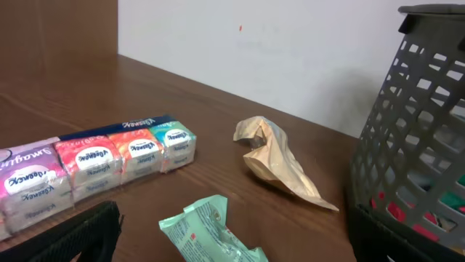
Left/right offset of the light green packet at pixel 196,230 with respect to the end effector? A rough figure will do.
37 mm left
how much do we shift the wrist sideways to center the fingers on the beige packet at pixel 270,160
A rough figure will do.
53 mm right
What up/down adjustment of the end effector, in its own frame, centers it on the light green packet at pixel 196,230? A rough figure will do.
120 mm down
